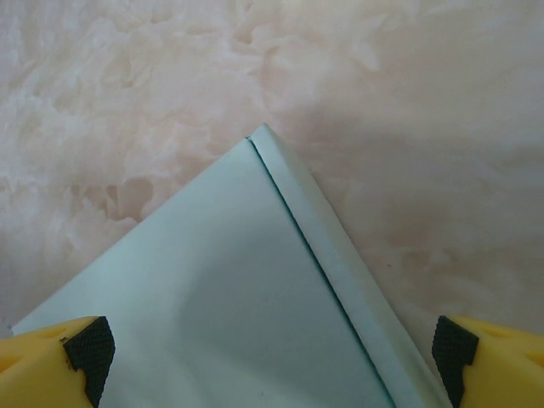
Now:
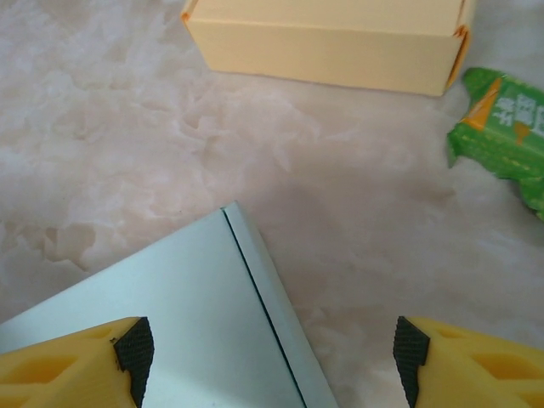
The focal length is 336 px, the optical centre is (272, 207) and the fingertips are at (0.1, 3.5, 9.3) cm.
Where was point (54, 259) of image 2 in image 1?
[117, 218]
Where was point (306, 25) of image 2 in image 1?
out of view
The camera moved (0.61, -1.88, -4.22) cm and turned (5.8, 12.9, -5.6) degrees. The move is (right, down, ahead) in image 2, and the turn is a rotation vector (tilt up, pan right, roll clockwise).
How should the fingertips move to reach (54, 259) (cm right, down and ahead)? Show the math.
In image 1: (117, 218)
Lens distortion: small
Corrected for the turn = (117, 218) rotated by (-5.8, -12.9, 5.6) degrees = (9, 235)
Parallax in x = 9 − 54 = -45 px
Pixels from centre = 9 − 272 = -263 px
Depth = (focal length × move right − pixels from centre × move ahead) ÷ parallax = (336 × 0.61 − (-263) × (-4.22)) ÷ (-45) = (204.96 − 1109.86) ÷ (-45) = -904.9 ÷ (-45) = 20.1 cm
Right of the camera ≈ -13.2 cm
Down from the camera ≈ 3.2 cm
Offset = (right, down, depth) − fingertips = (-13.2, 3.2, 20.1) − (0.1, 3.5, 9.3) = (-13.3, -0.3, 10.8) cm
Would the fingertips close on that exact spot? no
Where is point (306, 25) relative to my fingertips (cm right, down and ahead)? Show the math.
In image 1: out of view, so can't triangulate
Depth ≈ 16.7 cm
Right of the camera ≈ 1.7 cm
Down from the camera ≈ -9.2 cm
Offset = (right, down, depth) − fingertips = (1.7, -9.2, 16.7) − (0.1, 3.5, 9.3) = (1.6, -12.7, 7.4) cm
Would the fingertips close on that exact spot? no
